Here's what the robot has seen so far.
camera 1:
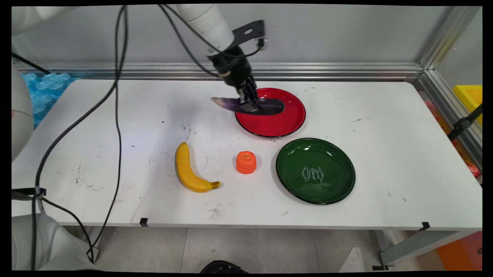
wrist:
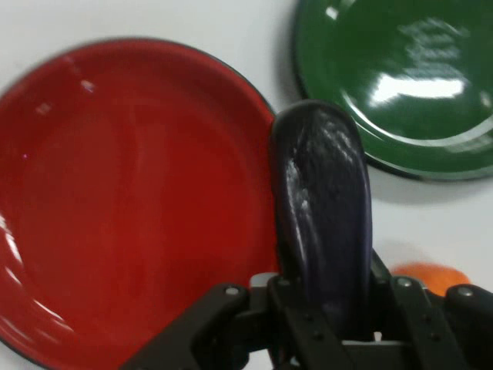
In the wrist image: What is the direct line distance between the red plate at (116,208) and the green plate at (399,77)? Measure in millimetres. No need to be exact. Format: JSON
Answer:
{"estimate_mm": 241}
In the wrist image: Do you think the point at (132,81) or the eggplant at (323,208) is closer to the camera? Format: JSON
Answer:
{"estimate": "eggplant at (323,208)"}
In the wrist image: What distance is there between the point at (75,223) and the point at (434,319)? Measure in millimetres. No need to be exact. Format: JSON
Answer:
{"estimate_mm": 294}
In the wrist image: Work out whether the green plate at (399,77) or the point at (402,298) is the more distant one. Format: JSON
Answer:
{"estimate": "green plate at (399,77)"}
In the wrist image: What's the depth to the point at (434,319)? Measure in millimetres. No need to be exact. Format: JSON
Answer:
{"estimate_mm": 110}
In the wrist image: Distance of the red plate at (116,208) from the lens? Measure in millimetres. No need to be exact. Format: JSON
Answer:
{"estimate_mm": 351}
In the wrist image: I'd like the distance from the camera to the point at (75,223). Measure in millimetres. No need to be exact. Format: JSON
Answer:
{"estimate_mm": 349}
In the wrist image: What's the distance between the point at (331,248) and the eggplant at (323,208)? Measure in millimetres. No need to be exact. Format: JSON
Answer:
{"estimate_mm": 13}
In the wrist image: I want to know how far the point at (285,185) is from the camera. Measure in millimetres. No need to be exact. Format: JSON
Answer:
{"estimate_mm": 150}
